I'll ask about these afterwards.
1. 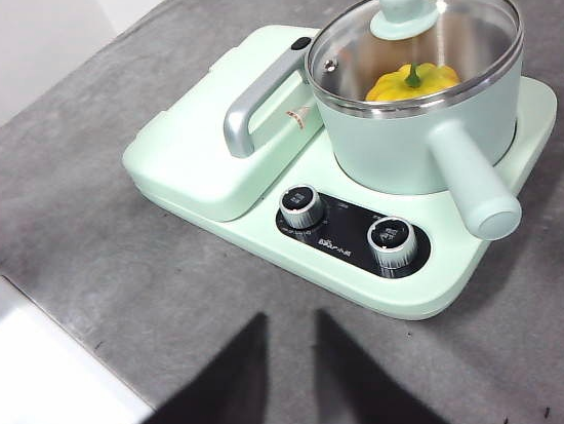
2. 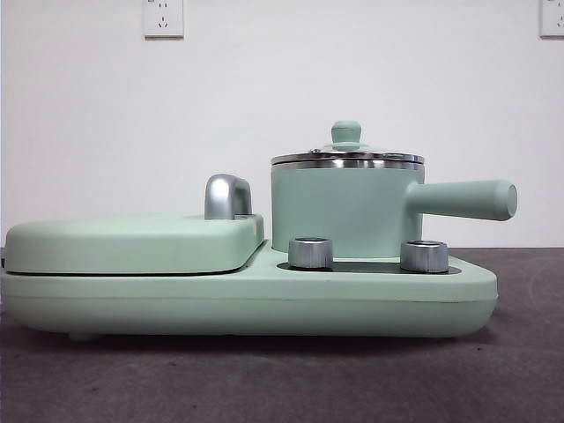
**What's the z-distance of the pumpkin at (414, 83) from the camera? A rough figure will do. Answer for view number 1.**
Maybe 36 centimeters.

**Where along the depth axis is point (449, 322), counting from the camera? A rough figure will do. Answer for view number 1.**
That's 35 centimeters.

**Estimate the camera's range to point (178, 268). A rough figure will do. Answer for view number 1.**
I'd estimate 47 centimeters.

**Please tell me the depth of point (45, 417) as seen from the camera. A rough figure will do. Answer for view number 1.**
40 centimeters, roughly.

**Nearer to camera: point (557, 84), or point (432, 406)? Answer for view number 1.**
Should be point (432, 406).

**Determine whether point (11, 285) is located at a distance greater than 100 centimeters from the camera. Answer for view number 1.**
No

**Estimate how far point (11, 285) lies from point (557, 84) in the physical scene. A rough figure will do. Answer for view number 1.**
My estimate is 63 centimeters.

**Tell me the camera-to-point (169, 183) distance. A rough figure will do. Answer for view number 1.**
It's roughly 42 centimeters from the lens.

